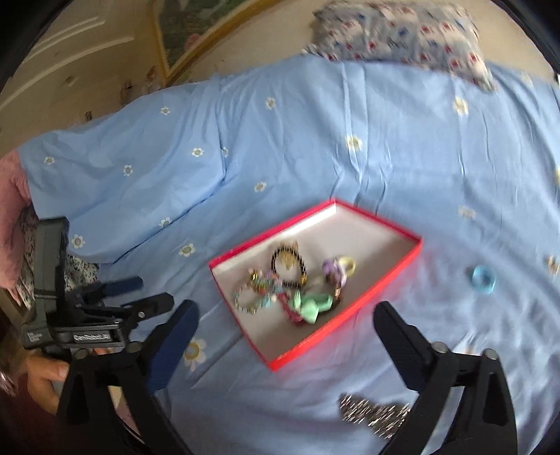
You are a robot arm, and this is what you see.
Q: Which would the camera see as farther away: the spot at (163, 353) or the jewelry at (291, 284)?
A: The jewelry at (291, 284)
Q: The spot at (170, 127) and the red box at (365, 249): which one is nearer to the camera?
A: The red box at (365, 249)
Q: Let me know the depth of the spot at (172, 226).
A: About 65.8 centimetres
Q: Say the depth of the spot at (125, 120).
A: About 61.1 centimetres
